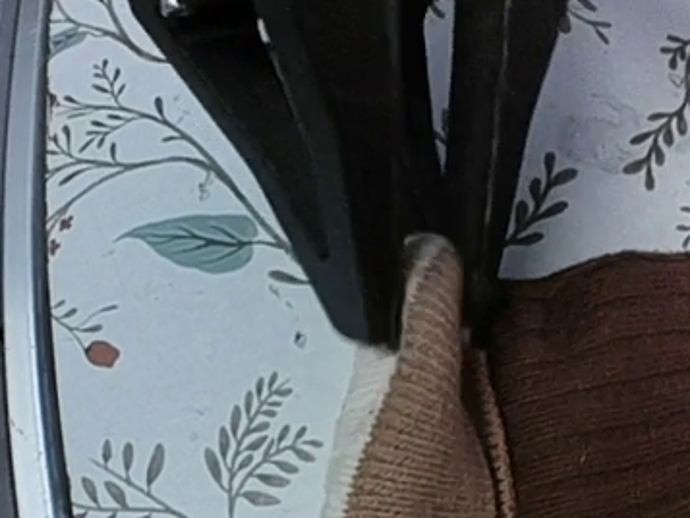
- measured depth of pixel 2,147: 17.2 cm
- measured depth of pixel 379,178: 8.8 cm
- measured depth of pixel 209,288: 13.7 cm
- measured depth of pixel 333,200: 9.1 cm
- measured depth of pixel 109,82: 17.5 cm
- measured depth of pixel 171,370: 12.9 cm
